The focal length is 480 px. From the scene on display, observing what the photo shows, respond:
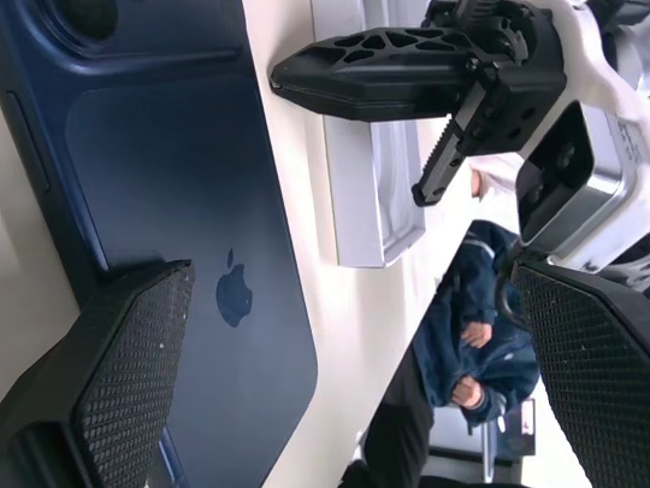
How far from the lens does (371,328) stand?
264 millimetres

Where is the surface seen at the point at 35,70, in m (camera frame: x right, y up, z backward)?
(-0.047, 0.028, -0.075)

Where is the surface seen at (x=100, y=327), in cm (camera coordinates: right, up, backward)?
(-3.3, -1.2, -6.9)

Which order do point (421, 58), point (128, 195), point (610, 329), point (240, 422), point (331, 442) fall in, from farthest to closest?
point (331, 442)
point (421, 58)
point (240, 422)
point (128, 195)
point (610, 329)

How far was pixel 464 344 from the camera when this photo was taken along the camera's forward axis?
3.767 feet

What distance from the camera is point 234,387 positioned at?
127 millimetres

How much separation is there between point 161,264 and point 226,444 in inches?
2.12

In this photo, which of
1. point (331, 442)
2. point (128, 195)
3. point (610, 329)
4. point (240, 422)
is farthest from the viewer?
point (331, 442)

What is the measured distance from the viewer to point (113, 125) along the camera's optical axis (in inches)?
3.47

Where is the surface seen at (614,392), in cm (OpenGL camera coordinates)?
(4.2, -2.2, -7.0)

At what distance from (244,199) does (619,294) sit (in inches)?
3.61

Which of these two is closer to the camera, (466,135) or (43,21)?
(43,21)

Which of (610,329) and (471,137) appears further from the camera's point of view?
(471,137)

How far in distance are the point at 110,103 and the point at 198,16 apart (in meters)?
0.038

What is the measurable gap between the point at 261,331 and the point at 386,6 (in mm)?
224

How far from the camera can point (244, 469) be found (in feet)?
0.424

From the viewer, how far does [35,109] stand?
75mm

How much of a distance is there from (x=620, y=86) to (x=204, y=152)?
0.459 feet

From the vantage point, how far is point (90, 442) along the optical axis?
58mm

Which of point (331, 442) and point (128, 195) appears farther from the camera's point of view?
point (331, 442)

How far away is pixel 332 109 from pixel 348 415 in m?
0.147

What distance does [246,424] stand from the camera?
13.2 centimetres

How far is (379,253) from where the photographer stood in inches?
8.58
